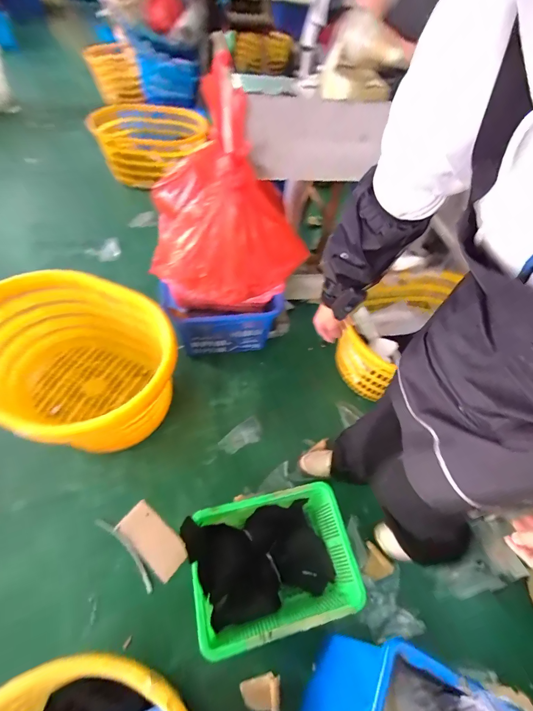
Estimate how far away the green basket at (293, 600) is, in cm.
83.2
